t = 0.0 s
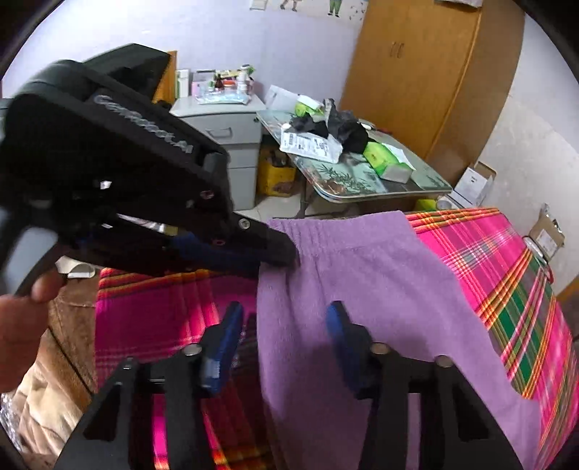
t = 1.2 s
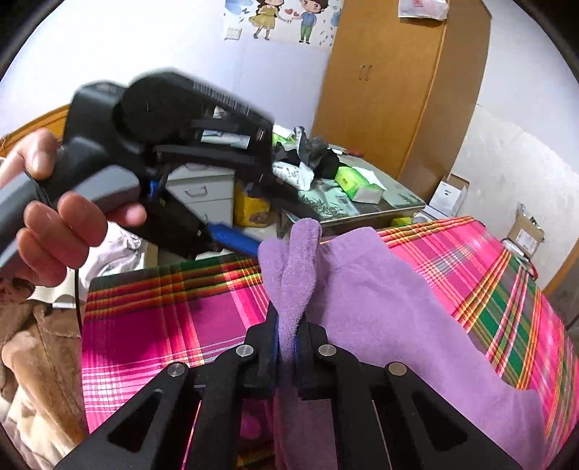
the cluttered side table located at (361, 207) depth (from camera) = 58.2 centimetres.
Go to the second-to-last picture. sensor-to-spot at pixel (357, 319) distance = 12.6 centimetres.
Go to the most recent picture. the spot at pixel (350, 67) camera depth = 95.2 centimetres.
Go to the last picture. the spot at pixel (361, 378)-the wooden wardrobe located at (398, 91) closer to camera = The spot at pixel (361, 378).
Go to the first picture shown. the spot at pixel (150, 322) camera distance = 12.1 centimetres.
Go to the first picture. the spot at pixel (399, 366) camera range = 6.4 centimetres.
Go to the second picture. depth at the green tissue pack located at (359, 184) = 57.3 centimetres.
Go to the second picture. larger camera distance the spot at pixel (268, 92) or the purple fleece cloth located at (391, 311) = The spot at pixel (268, 92).
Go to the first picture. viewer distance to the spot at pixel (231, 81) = 84.4 centimetres.
